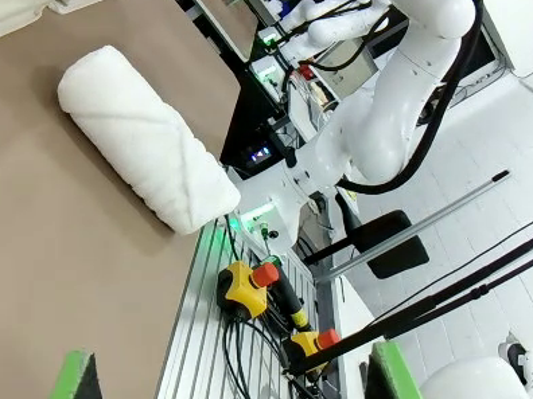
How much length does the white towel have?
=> approx. 206 millimeters
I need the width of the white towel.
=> approx. 82 millimeters
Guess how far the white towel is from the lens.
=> approx. 460 millimeters
